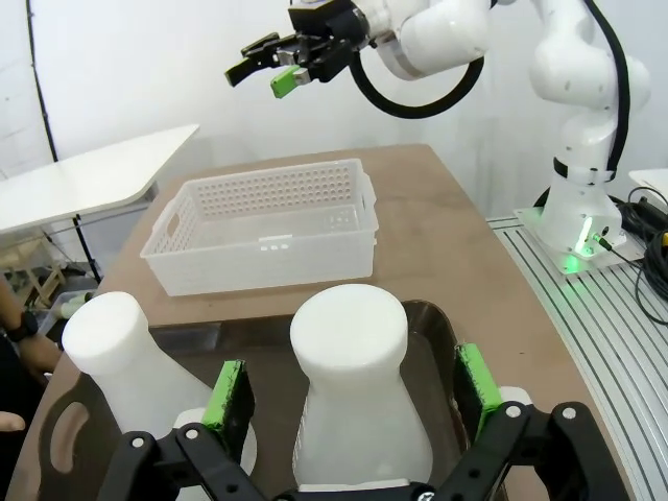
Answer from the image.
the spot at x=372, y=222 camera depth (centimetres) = 42
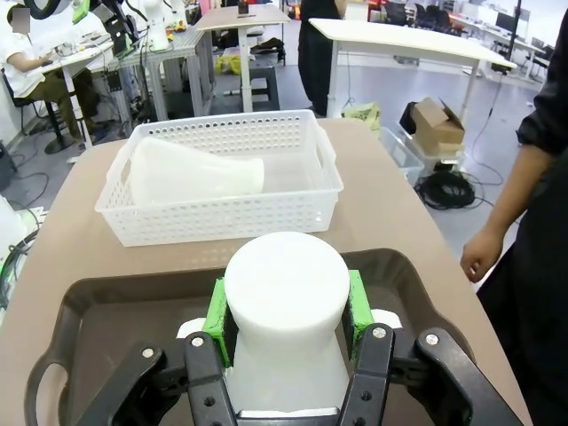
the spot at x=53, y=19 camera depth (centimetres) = 143
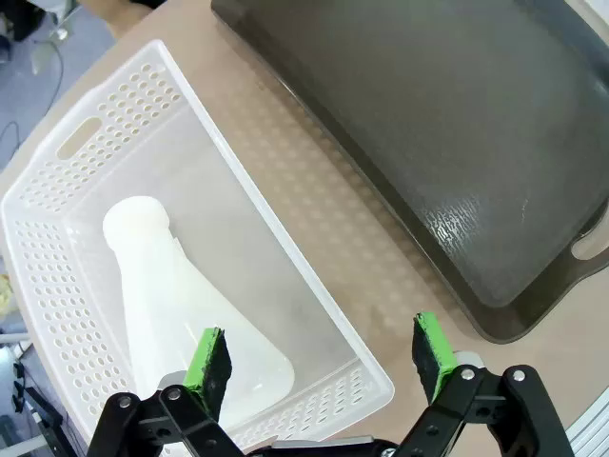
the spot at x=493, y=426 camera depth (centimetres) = 9
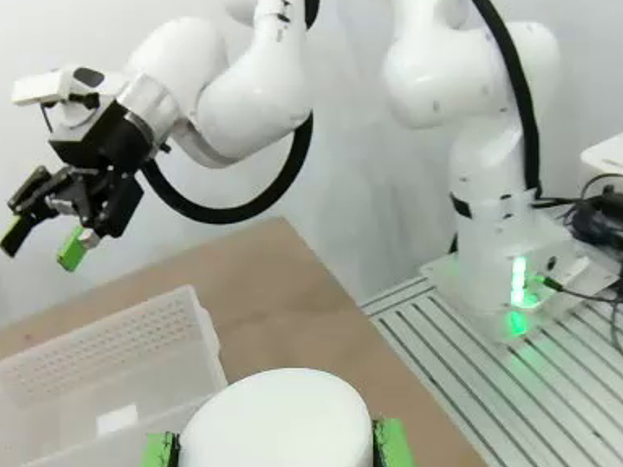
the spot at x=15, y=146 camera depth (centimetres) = 113
